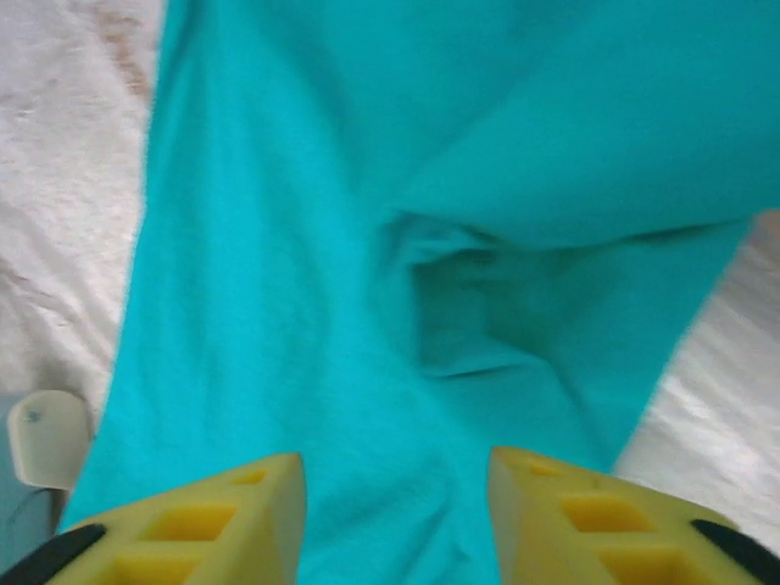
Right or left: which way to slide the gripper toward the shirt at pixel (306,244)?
left
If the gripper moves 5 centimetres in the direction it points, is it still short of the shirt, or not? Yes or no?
yes
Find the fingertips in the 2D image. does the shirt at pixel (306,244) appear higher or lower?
higher
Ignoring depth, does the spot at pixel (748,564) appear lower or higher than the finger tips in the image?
lower
